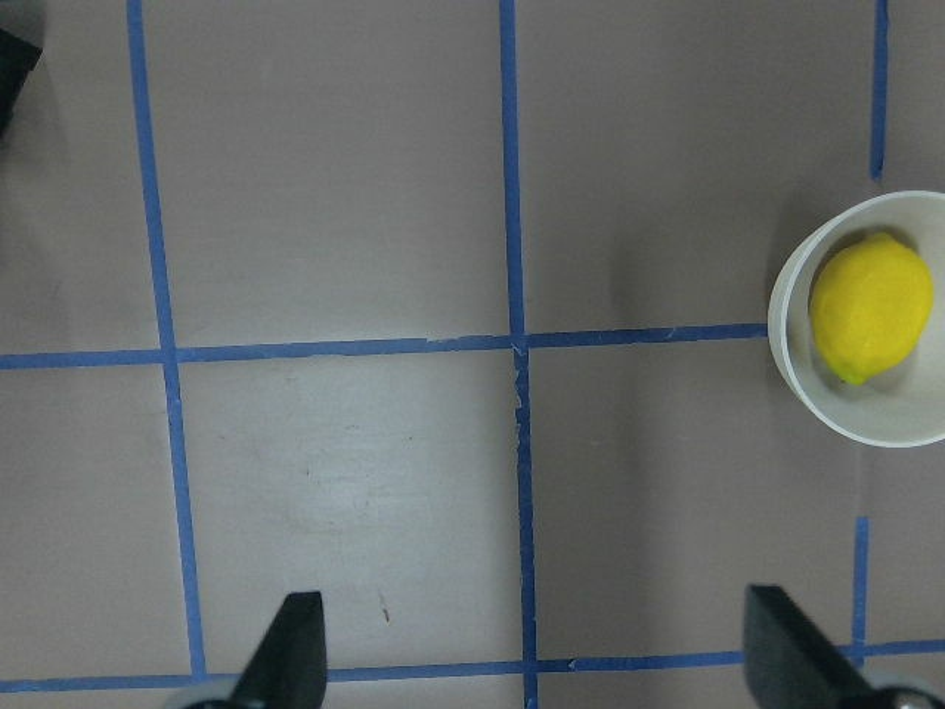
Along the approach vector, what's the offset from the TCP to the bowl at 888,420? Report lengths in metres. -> 0.274 m
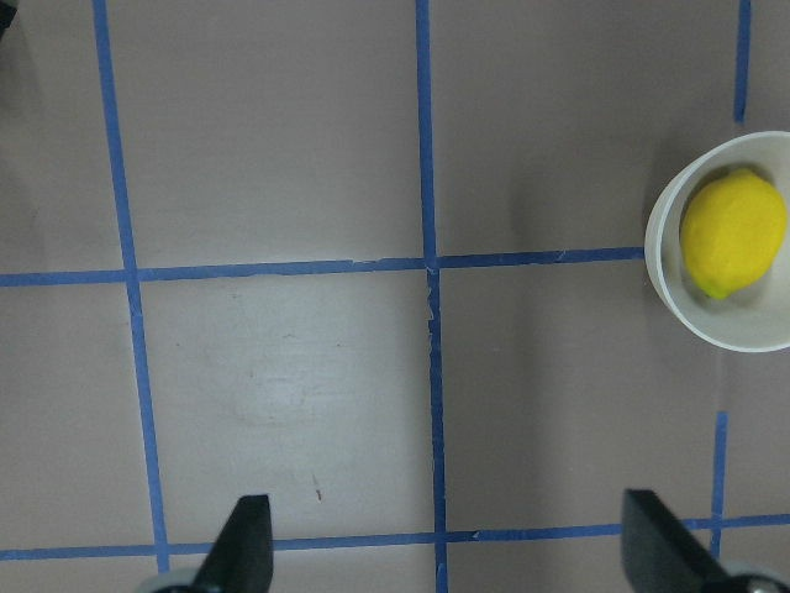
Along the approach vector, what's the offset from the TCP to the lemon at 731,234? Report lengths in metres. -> 0.250 m
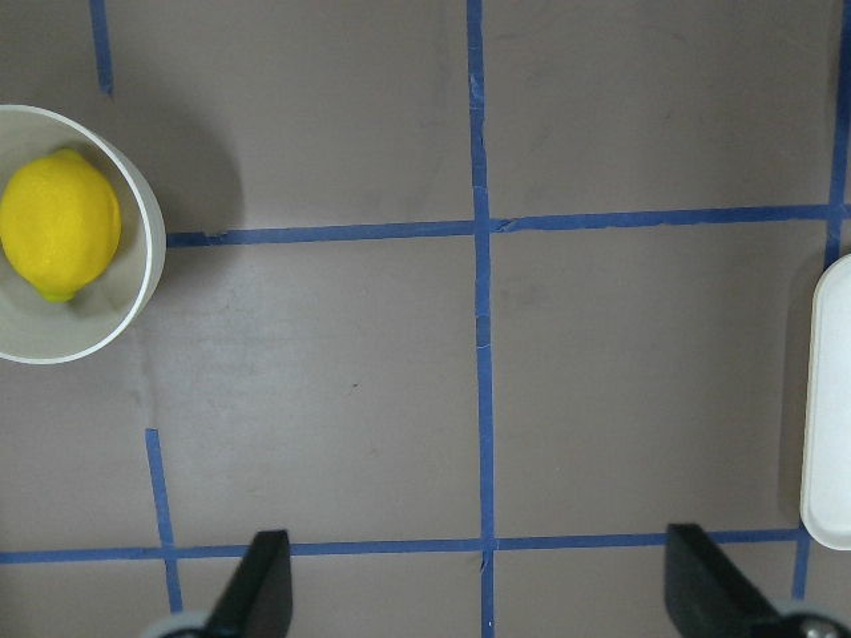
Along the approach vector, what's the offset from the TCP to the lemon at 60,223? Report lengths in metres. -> 0.213 m
